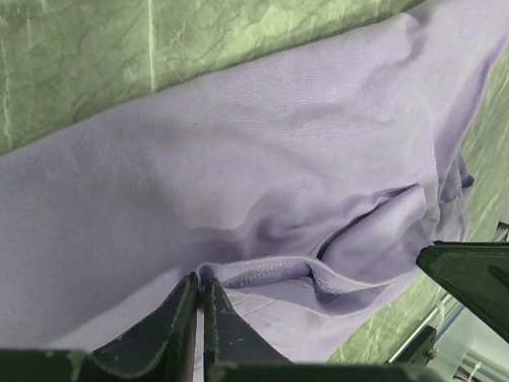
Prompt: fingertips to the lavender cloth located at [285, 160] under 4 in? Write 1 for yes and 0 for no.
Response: 1

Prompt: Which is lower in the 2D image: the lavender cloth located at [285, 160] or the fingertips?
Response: the fingertips

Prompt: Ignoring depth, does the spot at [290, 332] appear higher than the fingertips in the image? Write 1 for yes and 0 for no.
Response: 0

